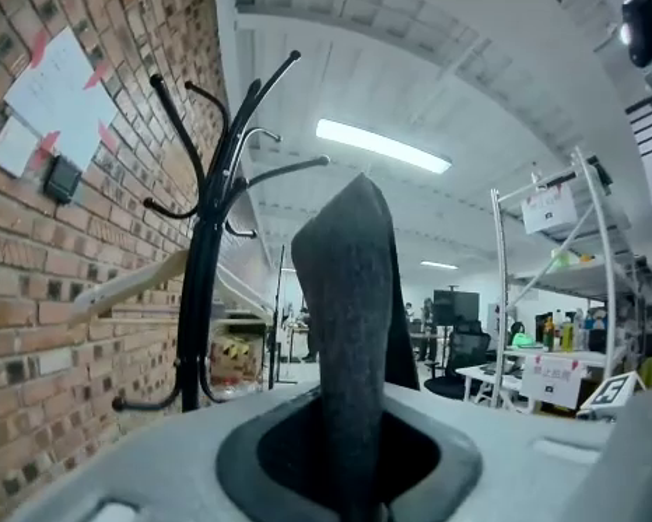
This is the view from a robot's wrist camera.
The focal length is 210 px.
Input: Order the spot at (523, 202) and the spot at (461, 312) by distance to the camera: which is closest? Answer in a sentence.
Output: The spot at (523, 202) is closest.
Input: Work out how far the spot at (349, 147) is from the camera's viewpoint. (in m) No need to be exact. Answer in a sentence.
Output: The camera is 2.2 m from the spot at (349, 147).
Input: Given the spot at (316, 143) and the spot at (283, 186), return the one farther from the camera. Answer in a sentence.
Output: The spot at (283, 186) is farther.
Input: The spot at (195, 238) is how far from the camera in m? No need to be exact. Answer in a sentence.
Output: I'd say 0.3 m.
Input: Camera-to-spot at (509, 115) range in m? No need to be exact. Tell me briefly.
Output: 1.2 m, roughly.
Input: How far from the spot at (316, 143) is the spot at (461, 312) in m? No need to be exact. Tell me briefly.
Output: 3.8 m
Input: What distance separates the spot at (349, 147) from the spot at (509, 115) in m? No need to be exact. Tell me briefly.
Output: Somewhere around 1.6 m.
